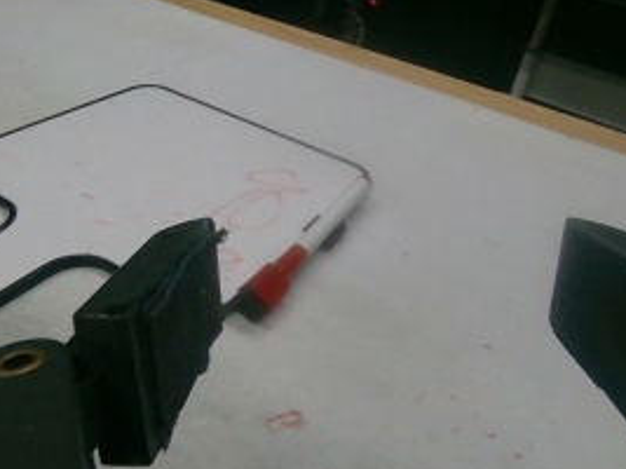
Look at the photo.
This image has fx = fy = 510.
Who is nearer to the camera, the point at column 589, row 320 or the point at column 252, row 291? Answer in JSON.
Answer:
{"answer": "point at column 589, row 320"}
Which is farther out, the point at column 542, row 219 or the point at column 277, row 280? Answer in JSON.
Answer:
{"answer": "point at column 542, row 219"}
Does the gap between the lens and the point at column 568, row 38 exceed 2.1 meters? Answer in JSON.
Answer:
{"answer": false}
